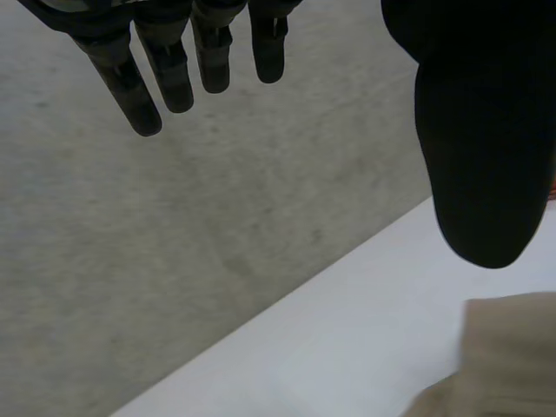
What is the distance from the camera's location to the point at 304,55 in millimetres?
753

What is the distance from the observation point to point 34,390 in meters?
0.503

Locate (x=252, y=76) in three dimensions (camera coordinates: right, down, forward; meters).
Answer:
(-0.054, -0.277, 0.695)

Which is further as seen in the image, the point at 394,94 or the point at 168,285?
the point at 394,94

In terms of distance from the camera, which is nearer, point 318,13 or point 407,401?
point 407,401

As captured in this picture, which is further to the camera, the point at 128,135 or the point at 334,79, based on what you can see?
the point at 334,79

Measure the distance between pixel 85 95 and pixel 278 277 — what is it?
0.473 meters

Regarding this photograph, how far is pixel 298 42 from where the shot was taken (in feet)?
2.460

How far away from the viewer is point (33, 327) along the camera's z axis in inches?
20.02

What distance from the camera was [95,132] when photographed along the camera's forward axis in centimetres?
56.6

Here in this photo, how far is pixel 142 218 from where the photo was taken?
585 mm

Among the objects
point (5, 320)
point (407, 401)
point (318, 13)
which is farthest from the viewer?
point (318, 13)

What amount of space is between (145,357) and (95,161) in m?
0.339

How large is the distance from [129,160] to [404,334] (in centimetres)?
50.1

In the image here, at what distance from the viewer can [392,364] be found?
0.345 metres

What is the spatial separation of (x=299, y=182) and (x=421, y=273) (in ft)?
1.032

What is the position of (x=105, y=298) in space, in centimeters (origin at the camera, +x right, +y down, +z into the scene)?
(-28.2, 14.2, 55.2)

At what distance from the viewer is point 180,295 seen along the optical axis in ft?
1.971

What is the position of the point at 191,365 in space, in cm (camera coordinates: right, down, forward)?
(-14.8, 26.1, 57.6)

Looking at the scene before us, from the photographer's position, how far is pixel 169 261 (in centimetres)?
59.9

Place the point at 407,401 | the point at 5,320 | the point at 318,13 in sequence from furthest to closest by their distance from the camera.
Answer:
the point at 318,13 → the point at 5,320 → the point at 407,401

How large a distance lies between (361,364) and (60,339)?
1.493 feet

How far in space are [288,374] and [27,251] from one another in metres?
0.430
